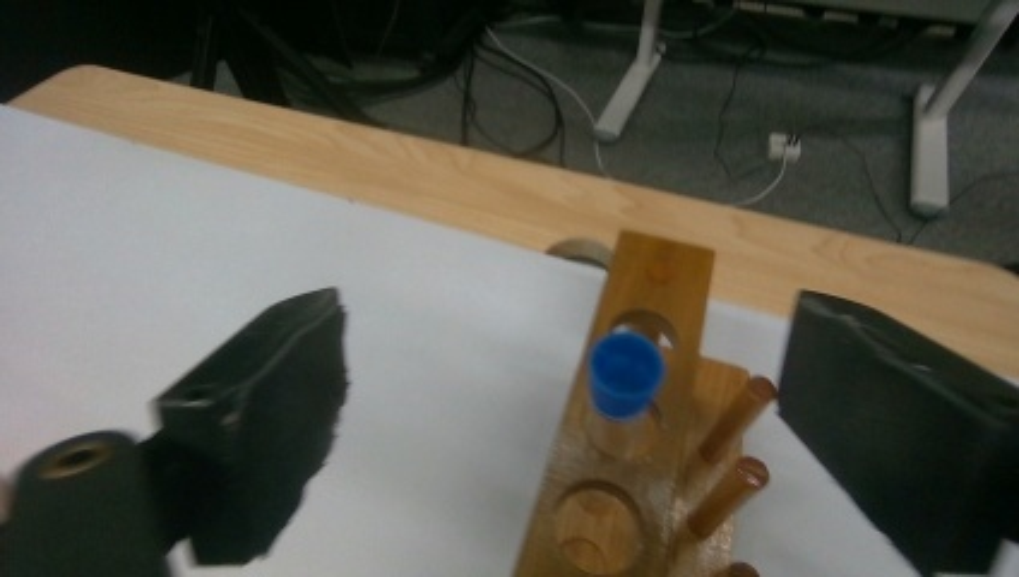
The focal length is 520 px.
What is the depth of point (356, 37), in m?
1.41
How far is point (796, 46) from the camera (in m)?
1.60
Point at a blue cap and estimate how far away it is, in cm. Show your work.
Pixel: (628, 364)
Edges: (627, 332), (627, 419)
Apparent size = 419 - 332 = 87 px
Actual size ≈ 1.9 cm
Depth = focal length · actual size / apparent size = 520 · 1.9 / 87 = 11.4 cm
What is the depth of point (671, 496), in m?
0.14
